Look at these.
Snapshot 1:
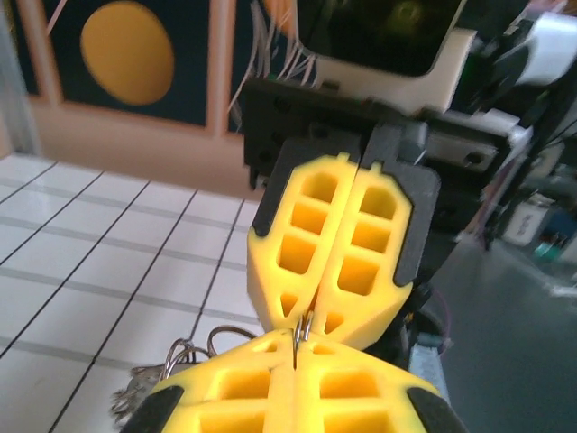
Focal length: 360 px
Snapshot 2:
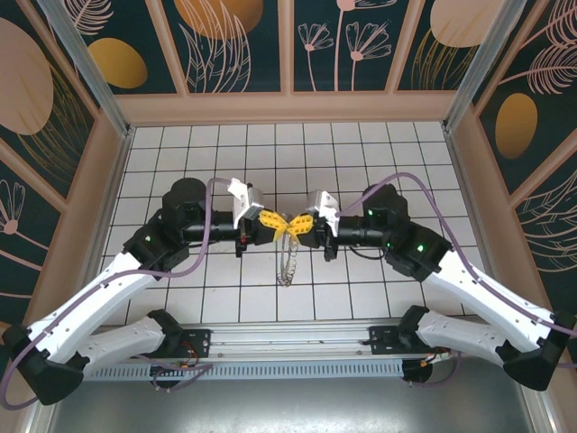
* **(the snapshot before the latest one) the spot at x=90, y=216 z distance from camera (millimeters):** 627
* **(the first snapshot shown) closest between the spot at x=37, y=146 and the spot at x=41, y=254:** spot at x=41, y=254
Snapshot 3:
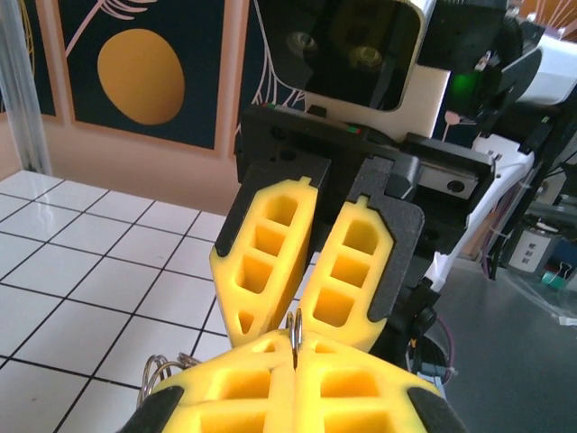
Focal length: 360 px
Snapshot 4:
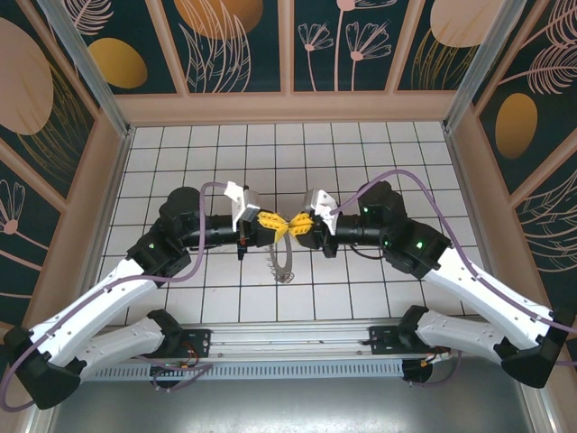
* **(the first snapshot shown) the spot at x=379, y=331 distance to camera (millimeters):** 107
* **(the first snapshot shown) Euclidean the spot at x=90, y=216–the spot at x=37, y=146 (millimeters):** 321
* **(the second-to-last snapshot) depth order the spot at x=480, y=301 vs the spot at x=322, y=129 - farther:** spot at x=480, y=301
